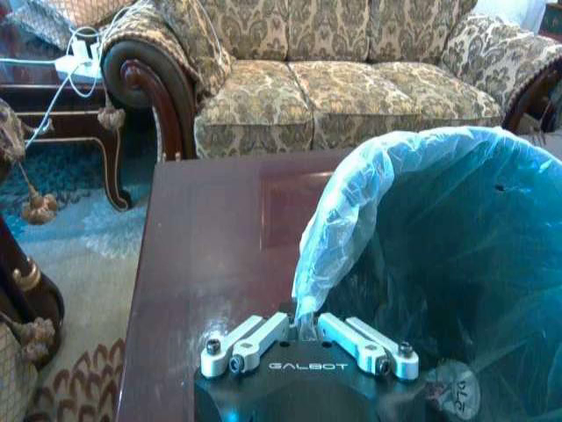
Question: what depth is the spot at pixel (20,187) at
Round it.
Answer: 5 ft.

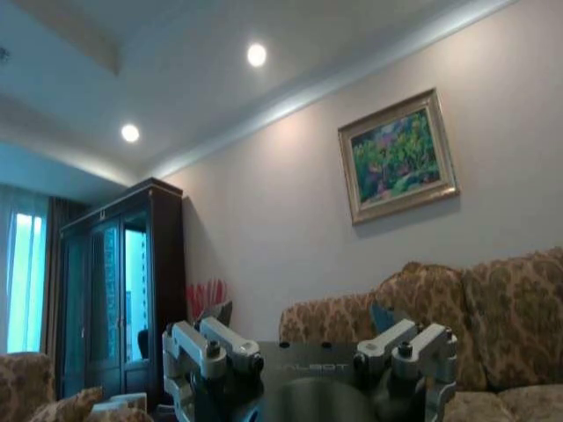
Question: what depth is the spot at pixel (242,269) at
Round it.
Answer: 9 ft.

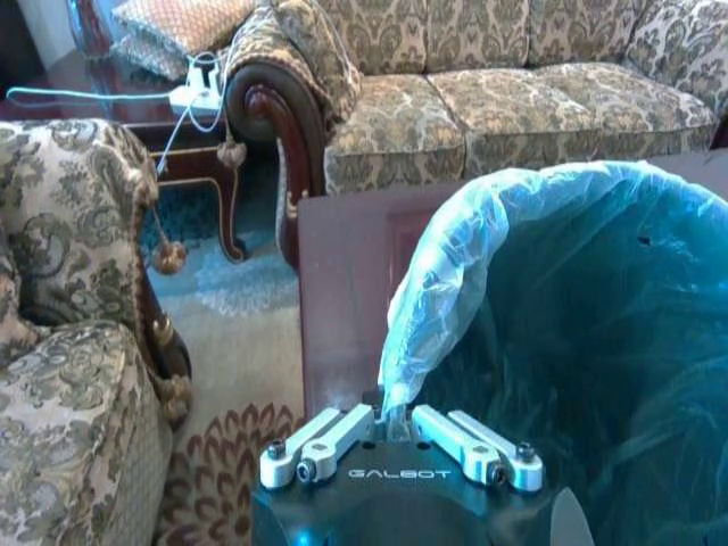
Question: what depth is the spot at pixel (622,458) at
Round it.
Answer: 1 ft.

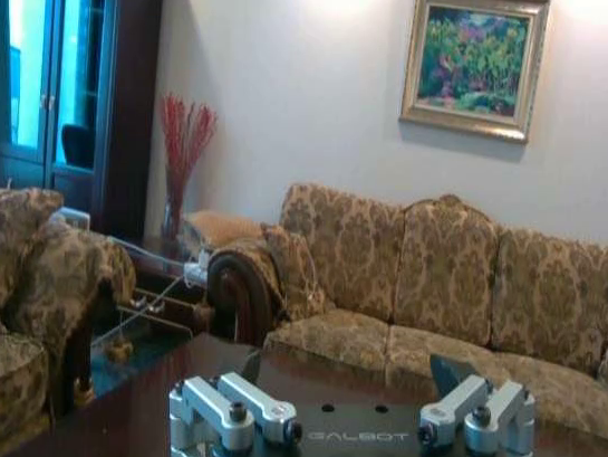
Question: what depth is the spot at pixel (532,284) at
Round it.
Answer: 6 ft.

